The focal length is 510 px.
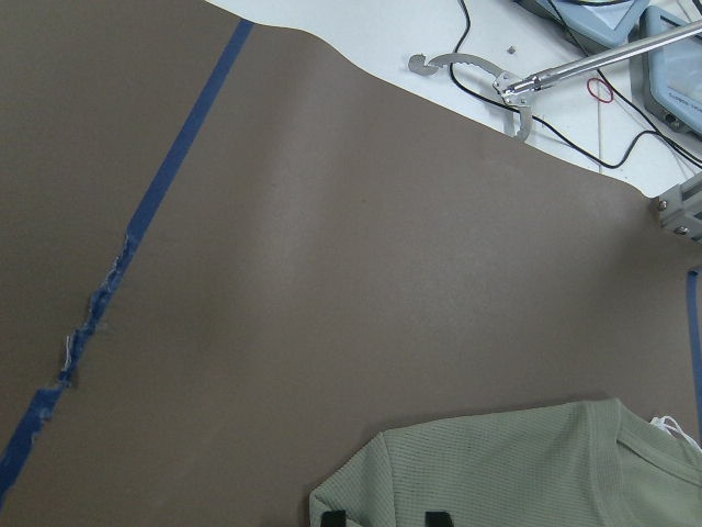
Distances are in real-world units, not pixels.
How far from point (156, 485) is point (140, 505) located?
0.033 feet

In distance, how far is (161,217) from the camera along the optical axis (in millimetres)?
295

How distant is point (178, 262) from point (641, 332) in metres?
0.326

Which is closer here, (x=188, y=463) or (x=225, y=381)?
(x=188, y=463)

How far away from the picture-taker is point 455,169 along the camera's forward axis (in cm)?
38.5

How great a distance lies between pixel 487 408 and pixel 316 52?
11.20 inches

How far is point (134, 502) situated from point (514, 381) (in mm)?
224

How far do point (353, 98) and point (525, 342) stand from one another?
21.4 centimetres

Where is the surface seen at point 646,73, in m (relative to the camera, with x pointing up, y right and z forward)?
(0.269, 0.410, 0.707)

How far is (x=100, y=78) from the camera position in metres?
0.320

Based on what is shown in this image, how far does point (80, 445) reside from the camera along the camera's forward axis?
0.234m

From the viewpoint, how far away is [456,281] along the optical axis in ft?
1.122

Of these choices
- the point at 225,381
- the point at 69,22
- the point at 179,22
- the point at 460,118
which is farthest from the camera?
the point at 460,118

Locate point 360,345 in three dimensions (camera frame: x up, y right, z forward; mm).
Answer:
(-46, 5, 300)

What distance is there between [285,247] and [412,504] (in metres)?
0.161

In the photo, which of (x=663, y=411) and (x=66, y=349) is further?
(x=663, y=411)

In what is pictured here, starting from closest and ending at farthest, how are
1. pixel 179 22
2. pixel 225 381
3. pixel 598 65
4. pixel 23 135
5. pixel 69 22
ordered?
pixel 225 381 → pixel 23 135 → pixel 69 22 → pixel 179 22 → pixel 598 65

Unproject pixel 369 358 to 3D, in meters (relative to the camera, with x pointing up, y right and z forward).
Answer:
(-0.054, 0.010, 0.298)

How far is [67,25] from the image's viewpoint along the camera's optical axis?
1.081 feet

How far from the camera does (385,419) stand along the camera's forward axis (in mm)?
286

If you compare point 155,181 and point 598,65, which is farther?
point 598,65

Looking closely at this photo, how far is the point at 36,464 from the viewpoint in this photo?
225 mm

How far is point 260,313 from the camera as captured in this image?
289 millimetres
